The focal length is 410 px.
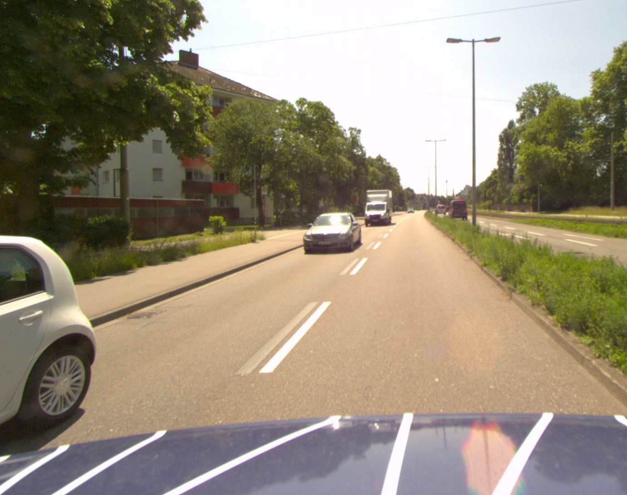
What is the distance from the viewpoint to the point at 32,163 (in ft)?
55.5

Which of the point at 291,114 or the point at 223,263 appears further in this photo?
the point at 291,114

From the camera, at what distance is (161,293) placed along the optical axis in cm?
938

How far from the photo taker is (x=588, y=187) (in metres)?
54.9

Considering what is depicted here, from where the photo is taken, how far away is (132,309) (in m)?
8.06

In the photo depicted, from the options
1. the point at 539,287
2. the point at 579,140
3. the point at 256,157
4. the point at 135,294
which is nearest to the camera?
the point at 539,287

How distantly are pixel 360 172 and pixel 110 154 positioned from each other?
42306 millimetres

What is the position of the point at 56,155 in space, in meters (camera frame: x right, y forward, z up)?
(-9.20, 17.77, 3.54)

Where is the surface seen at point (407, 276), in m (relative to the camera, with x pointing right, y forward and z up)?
(2.34, 9.86, -0.72)

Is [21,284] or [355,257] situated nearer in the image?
[21,284]

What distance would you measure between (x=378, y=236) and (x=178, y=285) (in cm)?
1491

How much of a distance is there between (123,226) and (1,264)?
50.0 ft

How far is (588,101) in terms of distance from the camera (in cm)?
5447

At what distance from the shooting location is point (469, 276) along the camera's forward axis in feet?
30.6

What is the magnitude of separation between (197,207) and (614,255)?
2527cm

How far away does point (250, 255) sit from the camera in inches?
610

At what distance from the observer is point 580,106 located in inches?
2176

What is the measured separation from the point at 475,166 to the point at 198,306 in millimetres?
12714

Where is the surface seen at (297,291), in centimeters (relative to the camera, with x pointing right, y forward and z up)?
(-24, 920, -91)

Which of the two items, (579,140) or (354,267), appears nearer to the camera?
(354,267)

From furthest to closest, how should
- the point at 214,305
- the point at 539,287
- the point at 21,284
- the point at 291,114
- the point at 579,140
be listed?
1. the point at 579,140
2. the point at 291,114
3. the point at 214,305
4. the point at 539,287
5. the point at 21,284

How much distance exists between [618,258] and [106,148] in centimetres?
2175

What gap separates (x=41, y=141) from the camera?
17.2 metres
